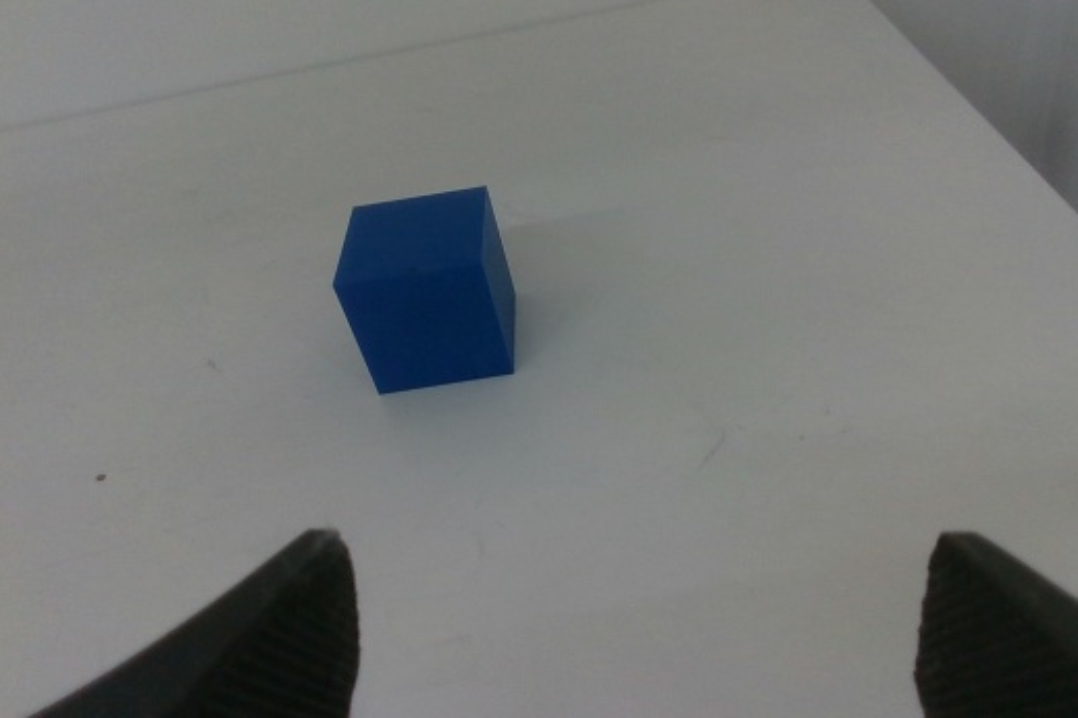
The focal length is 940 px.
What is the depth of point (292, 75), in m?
0.613
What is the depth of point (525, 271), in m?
0.393
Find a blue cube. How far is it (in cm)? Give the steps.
Pixel: (421, 284)
Opposite edges: (410, 200), (438, 383)
Size in the image = sqrt((438 - 410)^2 + (383 - 200)^2) = 185 px
True size ≈ 6.7 cm
Depth = focal length * true size / size in the image = 940 * 6.7 / 185 = 34.0 cm
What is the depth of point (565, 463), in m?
0.305
